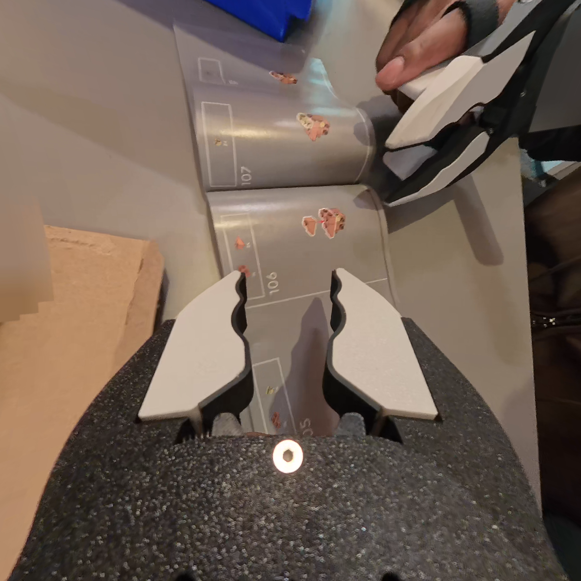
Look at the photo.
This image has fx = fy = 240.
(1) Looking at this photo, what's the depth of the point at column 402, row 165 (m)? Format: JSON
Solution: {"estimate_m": 0.200}
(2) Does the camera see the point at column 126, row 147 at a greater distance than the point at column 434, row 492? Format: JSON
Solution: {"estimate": true}
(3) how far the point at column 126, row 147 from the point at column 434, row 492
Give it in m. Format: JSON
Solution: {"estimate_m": 0.234}
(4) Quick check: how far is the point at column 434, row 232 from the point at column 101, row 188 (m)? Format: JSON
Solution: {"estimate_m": 0.268}
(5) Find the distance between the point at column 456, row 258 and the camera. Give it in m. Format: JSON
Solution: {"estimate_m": 0.228}
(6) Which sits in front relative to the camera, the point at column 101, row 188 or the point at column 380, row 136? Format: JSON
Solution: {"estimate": "point at column 101, row 188"}
